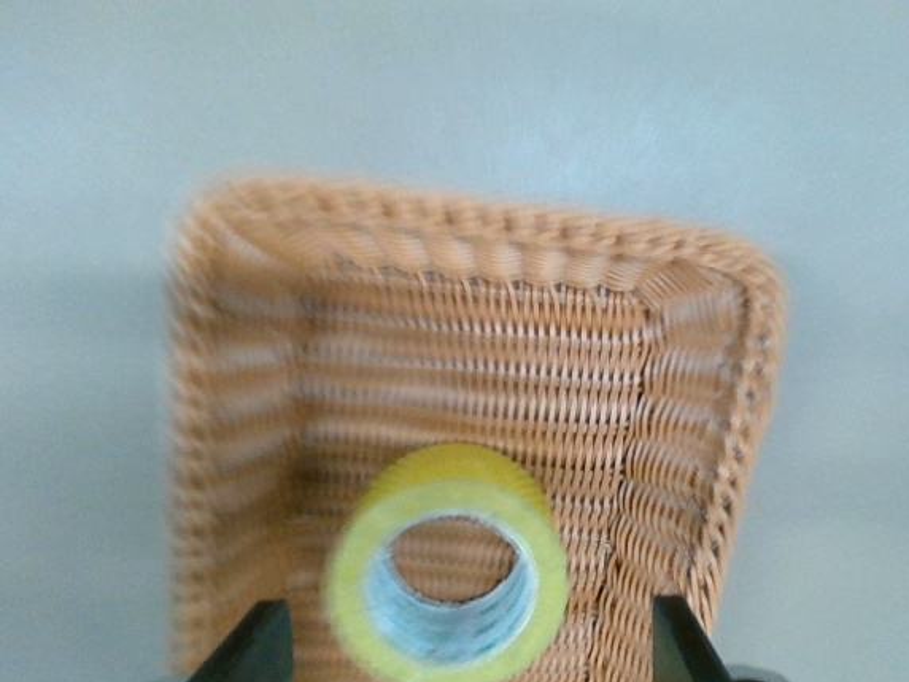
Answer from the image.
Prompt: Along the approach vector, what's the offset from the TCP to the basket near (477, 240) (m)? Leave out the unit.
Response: 0.105

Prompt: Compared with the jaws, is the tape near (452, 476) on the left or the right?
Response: left

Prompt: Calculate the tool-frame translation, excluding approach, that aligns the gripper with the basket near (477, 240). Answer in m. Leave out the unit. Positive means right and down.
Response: (-0.003, -0.108)

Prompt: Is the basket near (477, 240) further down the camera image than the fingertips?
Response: no

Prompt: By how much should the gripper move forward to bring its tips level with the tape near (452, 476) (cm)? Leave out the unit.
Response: 11.0

